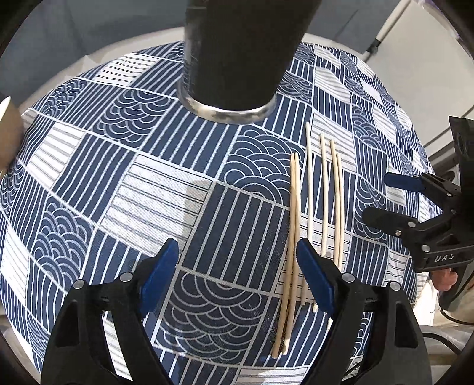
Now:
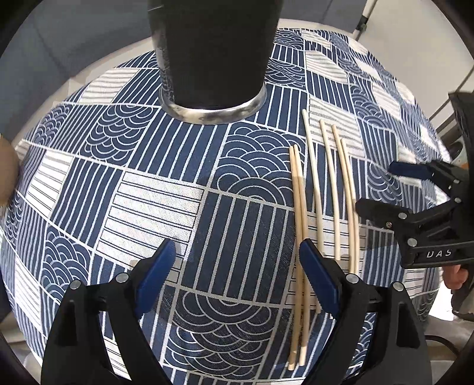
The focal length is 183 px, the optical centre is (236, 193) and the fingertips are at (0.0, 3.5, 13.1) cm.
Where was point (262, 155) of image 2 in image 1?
[267, 157]
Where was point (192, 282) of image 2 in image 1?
[192, 264]
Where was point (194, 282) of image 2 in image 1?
[194, 264]
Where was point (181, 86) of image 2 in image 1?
[203, 83]
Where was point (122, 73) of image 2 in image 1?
[142, 59]
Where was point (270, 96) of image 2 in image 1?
[278, 106]
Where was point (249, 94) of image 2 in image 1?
[261, 101]
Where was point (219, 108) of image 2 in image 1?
[232, 109]
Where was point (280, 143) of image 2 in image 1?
[283, 149]
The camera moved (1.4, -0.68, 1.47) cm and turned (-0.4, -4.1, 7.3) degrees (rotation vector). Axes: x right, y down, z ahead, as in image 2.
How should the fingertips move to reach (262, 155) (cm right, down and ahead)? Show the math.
Same point in image 1: (267, 157)
Lens distortion: small
With the camera's turn undone = (267, 157) rotated by (0.4, 4.1, -7.3) degrees = (276, 151)
Parallax in x = 276 - 262 = 14 px
Pixels from centre = 276 - 236 = 40 px
Depth = (focal length · move right - pixels from centre · move ahead) / parallax = (183 · 1.4 - 40 · 1.47) / 14 = (256.2 - 58.8) / 14 = 197.4 / 14 = 14.1 cm
Right of the camera = (x - centre x) · depth / focal length = (262 - 236) · 14.1 / 183 = 2.0 cm
Down from the camera = (y - centre y) · depth / focal length = (155 - 193) · 14.1 / 183 = -2.9 cm
Offset = (right, down, depth) - fingertips = (2.0, -2.9, 14.1) - (0.0, 3.5, 13.1) = (2.0, -6.4, 1.0) cm
Would closing now pinch that exact spot? no
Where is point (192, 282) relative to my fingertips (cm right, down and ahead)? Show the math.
Same point in image 1: (192, 264)
Lens distortion: too large to triangulate
Depth ≈ 11.1 cm
Right of the camera ≈ -3.0 cm
Down from the camera ≈ 6.1 cm
Offset = (right, down, depth) - fingertips = (-3.0, 6.1, 11.1) - (0.0, 3.5, 13.1) = (-3.0, 2.6, -2.0) cm
Would closing now pinch that exact spot? no
